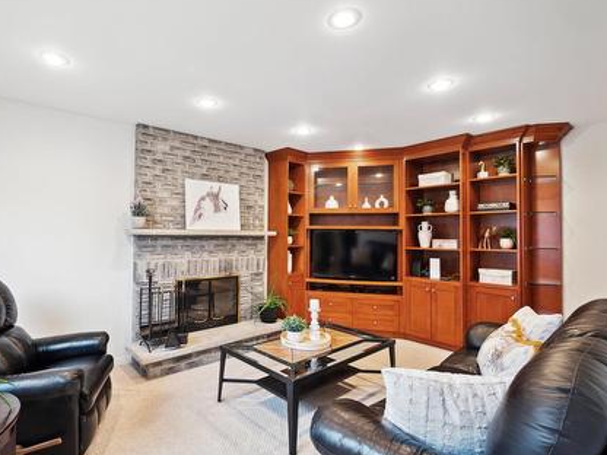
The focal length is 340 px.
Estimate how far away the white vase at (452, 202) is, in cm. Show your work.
Edges: (451, 190), (451, 213)
Actual size ≈ 28.6 cm
Size in the image = 213 - 190 = 23 px
Depth = focal length * actual size / size in the image = 340 * 28.6 / 23 = 422.8 cm
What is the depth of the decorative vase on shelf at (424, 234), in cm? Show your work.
Edges: (425, 220), (425, 248)
Actual size ≈ 36.4 cm
Size in the image = 248 - 220 = 28 px
Depth = focal length * actual size / size in the image = 340 * 36.4 / 28 = 442.0 cm
